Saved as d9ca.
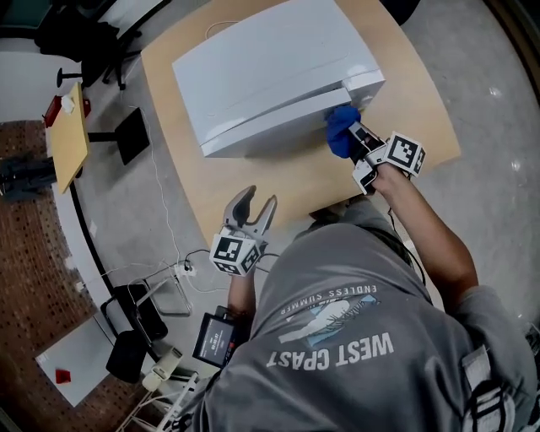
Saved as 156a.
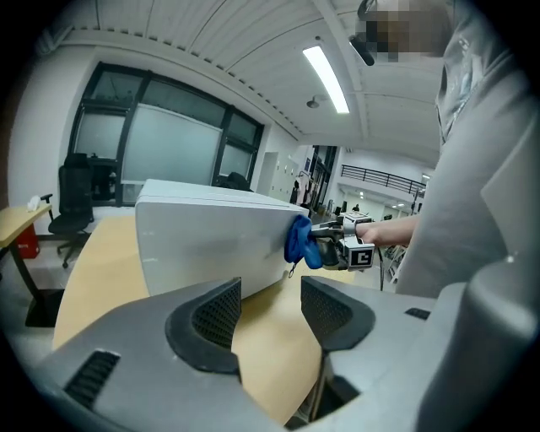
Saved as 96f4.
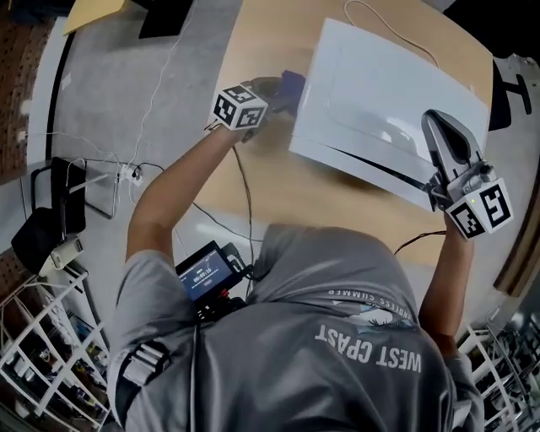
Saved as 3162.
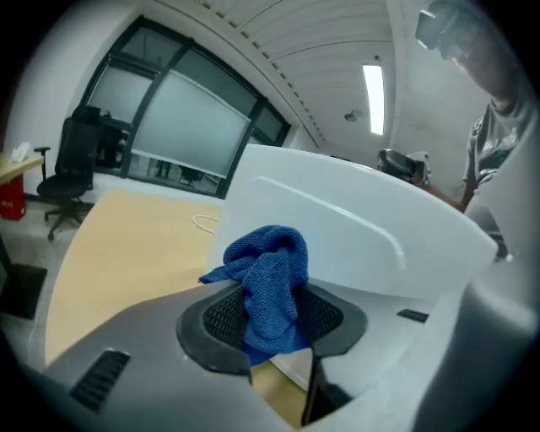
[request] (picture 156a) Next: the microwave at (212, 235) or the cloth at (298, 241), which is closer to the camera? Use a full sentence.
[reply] Comparing how far the microwave at (212, 235) and the cloth at (298, 241) are from the camera, the nearer is the microwave.
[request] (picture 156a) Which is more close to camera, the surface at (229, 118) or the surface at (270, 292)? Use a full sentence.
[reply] Of the surface at (229, 118) and the surface at (270, 292), the camera is closer to the surface at (270, 292).
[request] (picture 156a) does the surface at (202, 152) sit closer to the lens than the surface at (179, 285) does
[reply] no
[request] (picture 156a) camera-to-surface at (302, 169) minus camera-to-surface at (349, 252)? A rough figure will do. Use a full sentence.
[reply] How much farther the surface at (302, 169) is than the surface at (349, 252) from the camera: 4204 mm.
